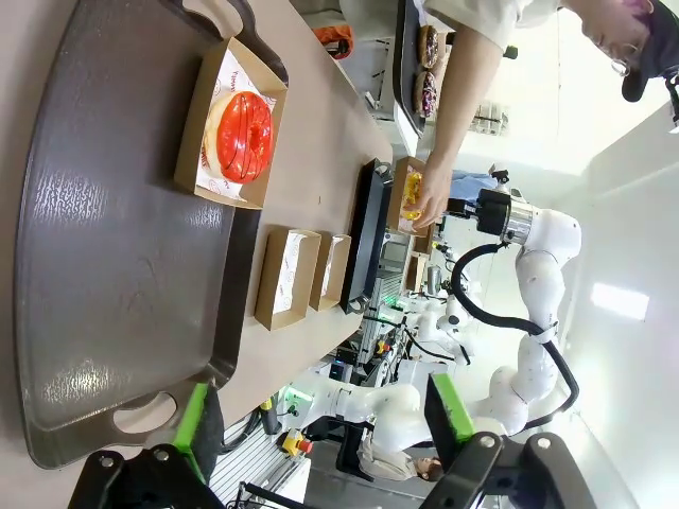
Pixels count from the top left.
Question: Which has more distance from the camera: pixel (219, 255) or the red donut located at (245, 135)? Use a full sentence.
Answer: For the red donut located at (245, 135) versus pixel (219, 255), the deeper object is pixel (219, 255).

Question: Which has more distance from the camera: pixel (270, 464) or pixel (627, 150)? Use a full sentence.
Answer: For pixel (627, 150) versus pixel (270, 464), the deeper object is pixel (627, 150).

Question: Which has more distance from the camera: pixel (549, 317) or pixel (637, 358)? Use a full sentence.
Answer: For pixel (637, 358) versus pixel (549, 317), the deeper object is pixel (637, 358).

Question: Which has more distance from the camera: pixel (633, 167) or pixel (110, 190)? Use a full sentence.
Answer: For pixel (110, 190) versus pixel (633, 167), the deeper object is pixel (633, 167).

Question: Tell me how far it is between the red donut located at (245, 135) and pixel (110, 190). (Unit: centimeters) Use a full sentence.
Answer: The 3D distance between the red donut located at (245, 135) and pixel (110, 190) comes to 14.4 cm.

